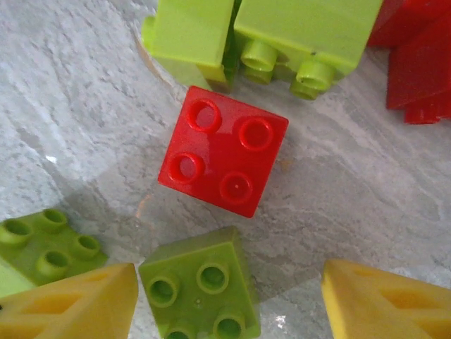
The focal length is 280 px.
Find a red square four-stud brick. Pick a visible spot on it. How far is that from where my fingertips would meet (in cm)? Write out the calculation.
Where the fingertips would meet: at (229, 274), depth ≈ 9.3 cm
Red square four-stud brick: at (224, 150), depth ≈ 8.0 cm
Ahead = object depth − fingertip depth = 8.0 − 9.3 = -1.3 cm
Right of the fingertips ≈ -0.2 cm
Down from the fingertips ≈ -4.1 cm
Total distance = √(ahead² + right² + down²) = √((-1.3)² + (-0.2)² + (-4.1)²) = 4.3 cm
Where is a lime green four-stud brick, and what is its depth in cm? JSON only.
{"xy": [198, 286], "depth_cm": 8.4}
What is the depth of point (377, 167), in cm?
9.6
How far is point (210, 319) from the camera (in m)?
0.084
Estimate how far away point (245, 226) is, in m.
0.102
